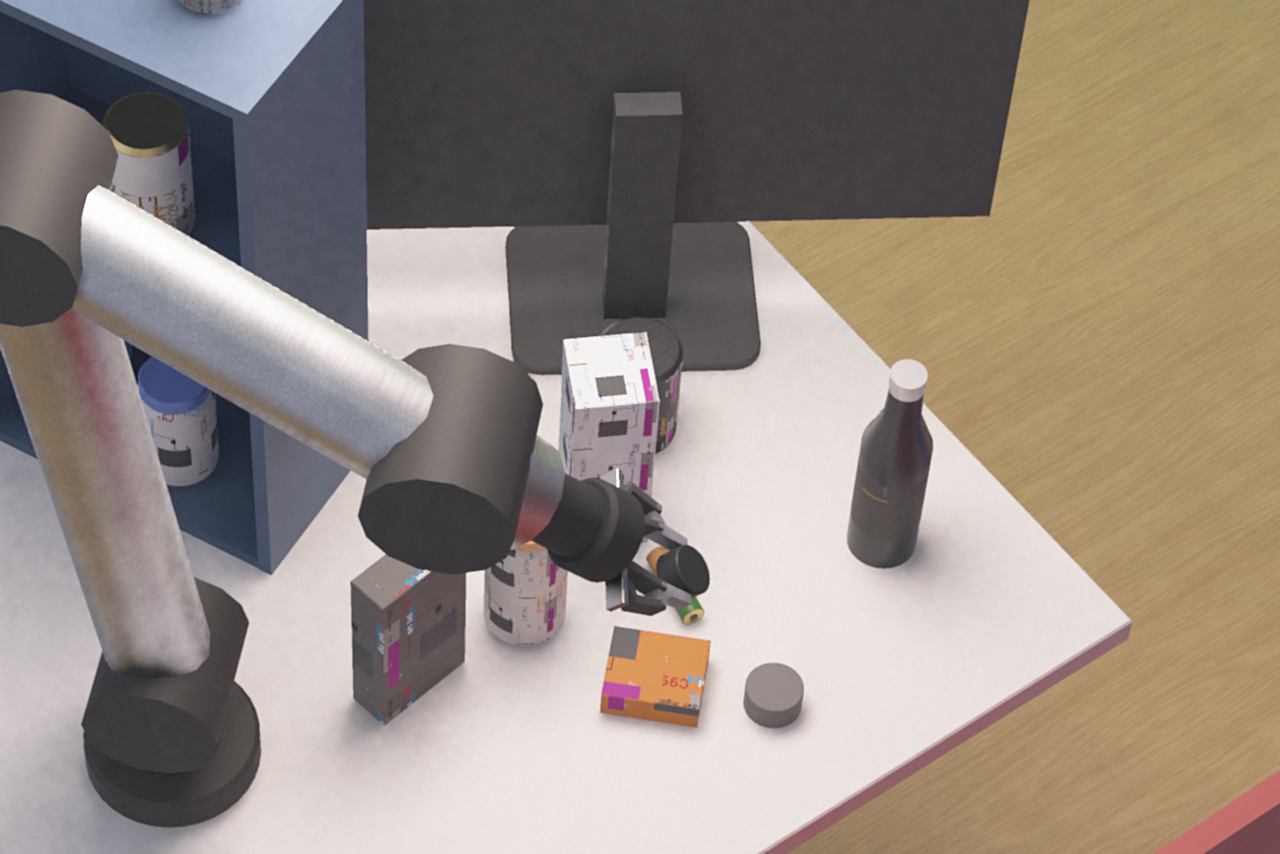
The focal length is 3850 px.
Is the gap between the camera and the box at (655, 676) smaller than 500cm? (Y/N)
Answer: Y.
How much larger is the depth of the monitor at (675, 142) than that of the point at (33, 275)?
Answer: 67cm.
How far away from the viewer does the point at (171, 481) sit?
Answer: 325cm.
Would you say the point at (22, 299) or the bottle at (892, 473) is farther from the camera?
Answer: The bottle at (892, 473).
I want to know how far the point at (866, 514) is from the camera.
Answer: 321cm.
